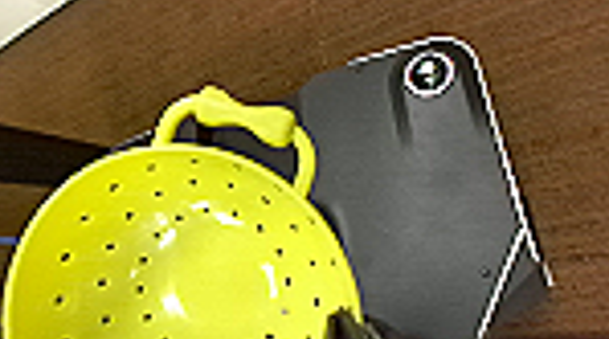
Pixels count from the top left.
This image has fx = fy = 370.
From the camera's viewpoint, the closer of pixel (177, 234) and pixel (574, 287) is pixel (177, 234).
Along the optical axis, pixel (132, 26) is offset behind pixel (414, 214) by 57.5 cm.
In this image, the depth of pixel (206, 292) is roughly 14.5 cm.
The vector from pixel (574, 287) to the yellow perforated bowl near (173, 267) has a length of 59.1 cm.
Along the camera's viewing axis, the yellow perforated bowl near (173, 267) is 14.7 cm out.
